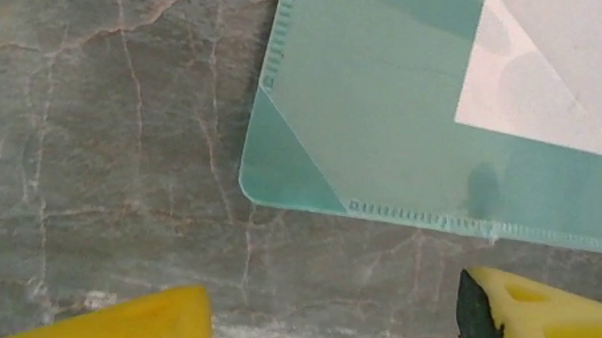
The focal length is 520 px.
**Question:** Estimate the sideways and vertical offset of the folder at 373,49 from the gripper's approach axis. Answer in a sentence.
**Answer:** To center the folder at 373,49 on the tool axis, the gripper moves 0.009 meters to the right and 0.030 meters up.

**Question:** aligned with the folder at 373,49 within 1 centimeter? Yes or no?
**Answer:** no

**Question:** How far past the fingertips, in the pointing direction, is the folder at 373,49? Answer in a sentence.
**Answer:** The remaining forward travel before the fingers are even with the folder at 373,49 is 0.046 meters.

